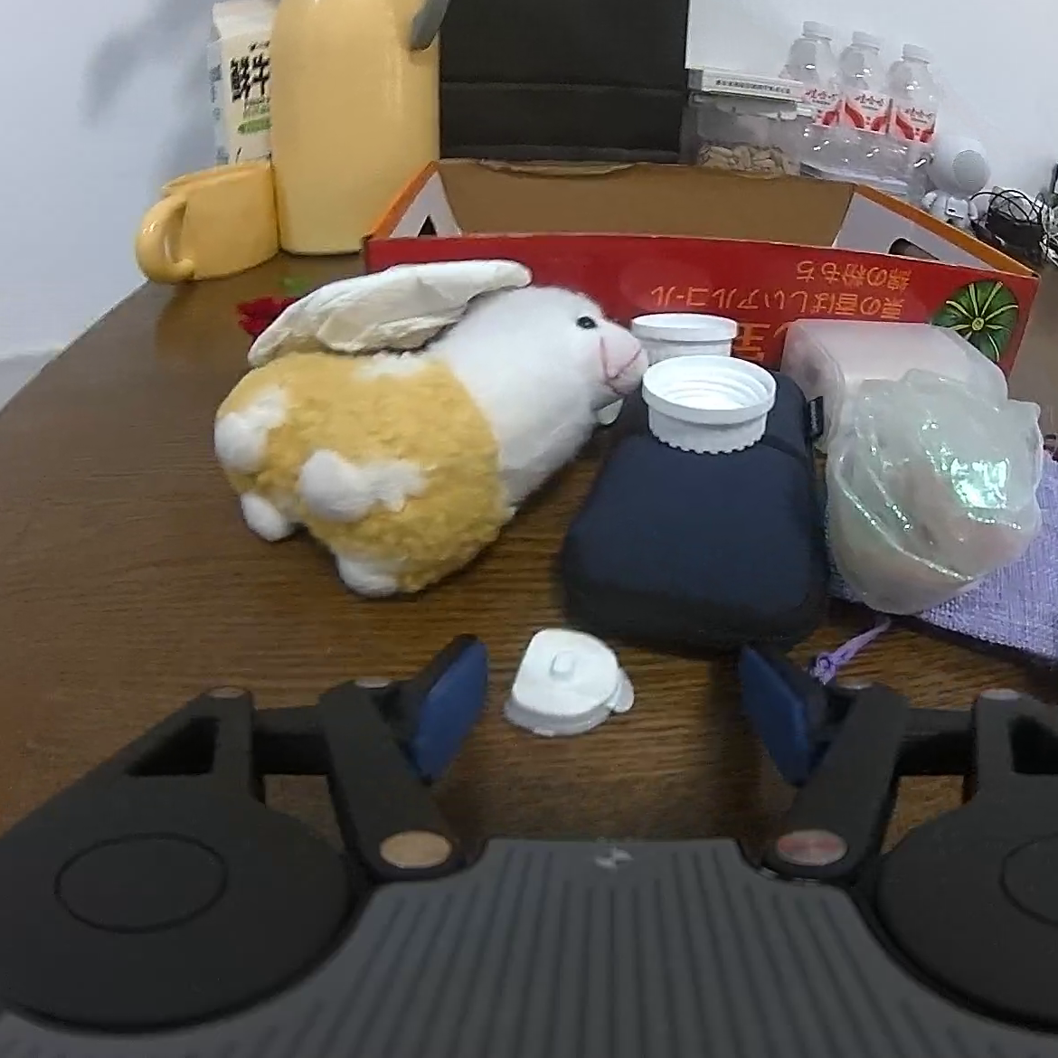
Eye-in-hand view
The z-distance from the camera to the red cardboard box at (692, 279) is 10.6 inches.
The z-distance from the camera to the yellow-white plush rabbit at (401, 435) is 6.3 inches.
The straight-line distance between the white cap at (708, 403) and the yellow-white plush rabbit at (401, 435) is 3.5 inches.
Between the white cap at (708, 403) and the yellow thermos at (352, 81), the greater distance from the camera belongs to the yellow thermos.
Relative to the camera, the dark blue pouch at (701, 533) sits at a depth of 7.0 inches.
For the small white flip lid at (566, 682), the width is 1.1 inches.
